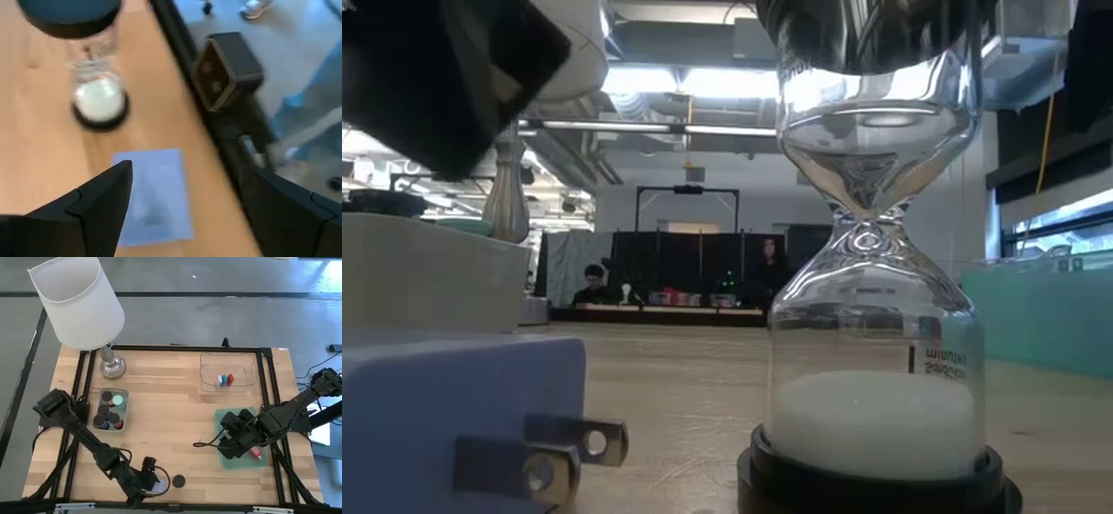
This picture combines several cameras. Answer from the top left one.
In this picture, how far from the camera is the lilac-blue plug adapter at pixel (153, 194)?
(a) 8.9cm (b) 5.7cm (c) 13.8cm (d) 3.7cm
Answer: (c)
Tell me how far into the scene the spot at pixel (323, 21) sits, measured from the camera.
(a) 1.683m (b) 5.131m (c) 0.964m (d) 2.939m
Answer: (a)
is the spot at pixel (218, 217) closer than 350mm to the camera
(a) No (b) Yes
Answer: (b)
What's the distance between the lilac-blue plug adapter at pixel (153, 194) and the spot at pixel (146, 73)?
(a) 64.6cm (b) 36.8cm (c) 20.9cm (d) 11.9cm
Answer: (d)
